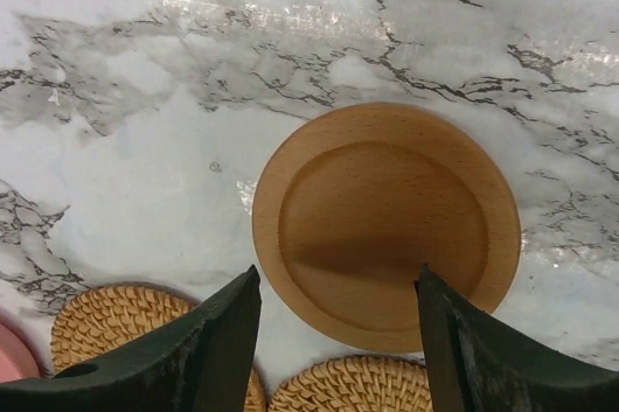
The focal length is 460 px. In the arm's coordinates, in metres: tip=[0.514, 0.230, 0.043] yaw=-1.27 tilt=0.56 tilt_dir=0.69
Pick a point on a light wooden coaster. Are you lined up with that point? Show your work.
Light wooden coaster: pixel (387, 224)
Spot straight below the gripper: (348, 264)
Error right in the image ≈ 0.014 m
Error up in the image ≈ 0.015 m
Image right, in the arm's axes = (cos(yaw), sin(yaw)) = (cos(-1.27), sin(-1.27)) = (0.296, -0.955)
Image up, in the arm's axes = (-sin(yaw), cos(yaw)) = (0.955, 0.296)
Move = error right × image right + error up × image up = 0.014 × (0.296, -0.955) + 0.015 × (0.955, 0.296) = (0.018, -0.009) m
Target = tip + move = (0.514, 0.230) + (0.018, -0.009) = (0.532, 0.221) m
Length of the move = √(0.018² + (-0.009)²) = 0.02012 m
Lined up (within 0.02 m)? 0.02012 ≥ 0.02, so no
